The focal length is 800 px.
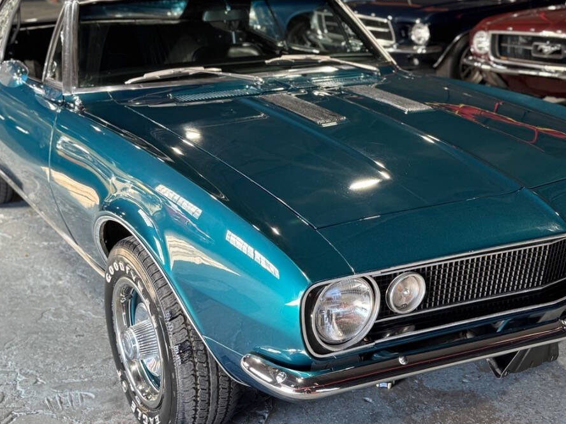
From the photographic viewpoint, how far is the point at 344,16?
384 centimetres

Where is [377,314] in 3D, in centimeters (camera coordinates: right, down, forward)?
(25, 27, 210)

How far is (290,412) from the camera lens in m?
2.71

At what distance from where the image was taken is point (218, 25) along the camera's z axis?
3.52 m

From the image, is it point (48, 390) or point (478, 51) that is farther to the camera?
point (478, 51)

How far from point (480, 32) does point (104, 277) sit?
186 inches

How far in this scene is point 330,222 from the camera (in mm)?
2145

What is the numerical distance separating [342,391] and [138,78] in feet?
5.55

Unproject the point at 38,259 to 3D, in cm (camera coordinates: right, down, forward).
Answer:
(-121, 23, 404)

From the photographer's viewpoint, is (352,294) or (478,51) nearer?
(352,294)

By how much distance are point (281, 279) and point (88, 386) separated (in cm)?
123

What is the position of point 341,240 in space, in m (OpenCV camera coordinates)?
(0.15, 0.07, 2.08)

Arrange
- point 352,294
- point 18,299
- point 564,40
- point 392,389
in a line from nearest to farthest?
point 352,294 < point 392,389 < point 18,299 < point 564,40

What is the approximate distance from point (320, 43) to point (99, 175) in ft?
4.98

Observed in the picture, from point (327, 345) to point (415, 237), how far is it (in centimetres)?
37

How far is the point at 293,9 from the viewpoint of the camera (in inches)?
146

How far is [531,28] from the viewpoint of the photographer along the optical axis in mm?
6124

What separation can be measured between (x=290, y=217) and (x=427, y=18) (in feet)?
18.0

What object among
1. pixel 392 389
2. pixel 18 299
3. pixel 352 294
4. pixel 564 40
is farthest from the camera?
pixel 564 40

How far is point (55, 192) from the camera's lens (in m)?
3.10

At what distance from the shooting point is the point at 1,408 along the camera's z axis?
278 centimetres

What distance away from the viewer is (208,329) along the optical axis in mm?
2200
